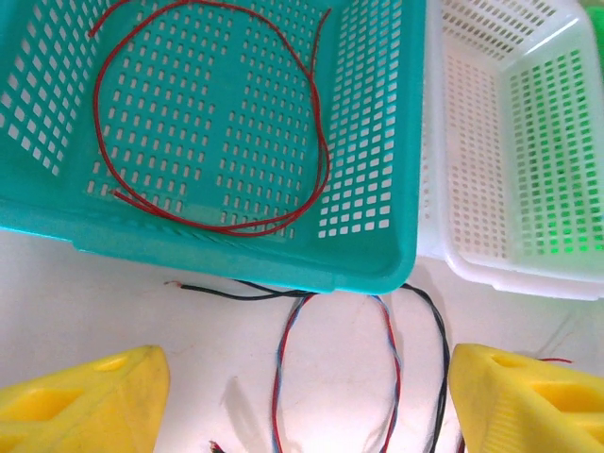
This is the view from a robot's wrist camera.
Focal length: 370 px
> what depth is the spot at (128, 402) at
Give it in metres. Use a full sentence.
The spot at (128, 402) sits 0.076 metres from the camera.
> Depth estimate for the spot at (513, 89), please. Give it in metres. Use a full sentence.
The spot at (513, 89) is at a depth of 0.492 metres.
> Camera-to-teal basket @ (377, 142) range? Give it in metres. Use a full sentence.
The teal basket @ (377, 142) appears at a camera distance of 0.297 metres.
